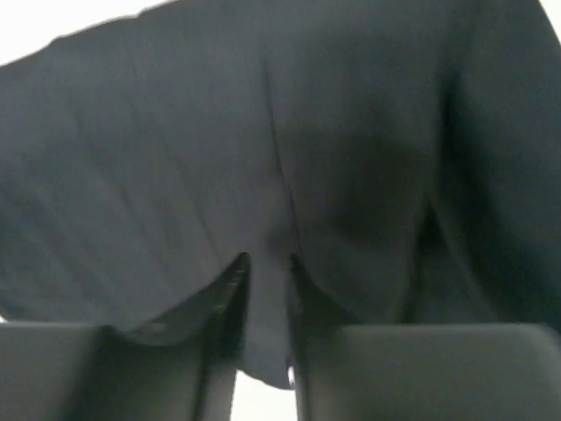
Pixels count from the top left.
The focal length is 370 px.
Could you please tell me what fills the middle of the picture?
It is a piece of dark grey or black fabric that looks like a garment.
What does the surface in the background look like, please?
A plain, bright white surface
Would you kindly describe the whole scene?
A large piece of dark, creased fabric, probably clothing, fills most of the view against a bright white background. Two dark gripper fingers reach in from the bottom edge, with their tips in front of the cloth. The image is somewhat blurry.
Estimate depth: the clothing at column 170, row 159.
Approximately 17.6 centimetres.
